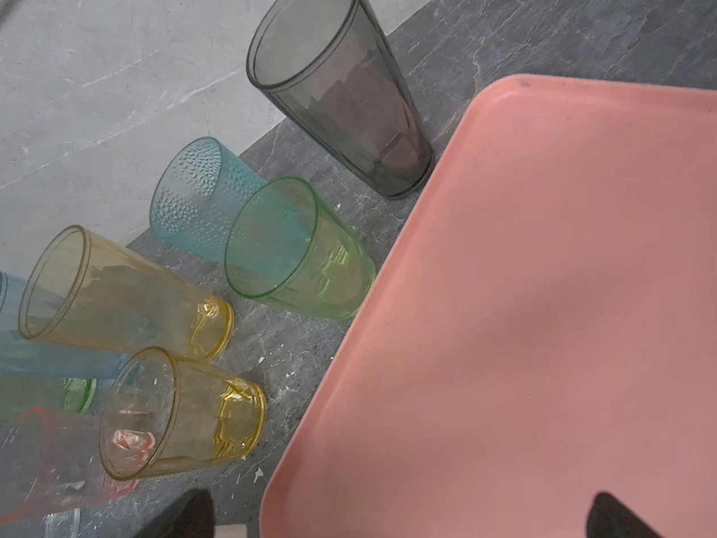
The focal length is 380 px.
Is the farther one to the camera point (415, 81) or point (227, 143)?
point (227, 143)

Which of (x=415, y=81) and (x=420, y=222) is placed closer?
(x=420, y=222)

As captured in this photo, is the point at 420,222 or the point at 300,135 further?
the point at 300,135

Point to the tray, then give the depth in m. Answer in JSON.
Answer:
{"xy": [614, 302], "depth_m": 0.210}

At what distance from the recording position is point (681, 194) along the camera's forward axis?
0.689 feet

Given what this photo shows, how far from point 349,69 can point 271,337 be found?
22.7cm

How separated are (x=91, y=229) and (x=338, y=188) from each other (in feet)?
1.32

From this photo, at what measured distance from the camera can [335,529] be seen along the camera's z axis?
0.26 metres

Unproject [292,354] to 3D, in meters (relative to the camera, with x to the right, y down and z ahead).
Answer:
(-0.056, 0.071, 0.340)

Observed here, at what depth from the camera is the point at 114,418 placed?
0.30 meters

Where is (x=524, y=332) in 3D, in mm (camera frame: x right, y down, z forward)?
(107, 38, 234)

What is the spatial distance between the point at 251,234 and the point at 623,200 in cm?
25.6

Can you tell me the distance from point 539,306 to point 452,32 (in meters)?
0.27

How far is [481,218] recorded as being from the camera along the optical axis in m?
0.28

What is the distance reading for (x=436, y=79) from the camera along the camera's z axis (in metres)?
0.36

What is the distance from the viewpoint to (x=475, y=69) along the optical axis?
0.34m

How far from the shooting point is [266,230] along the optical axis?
30.3 centimetres

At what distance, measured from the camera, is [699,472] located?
0.16m
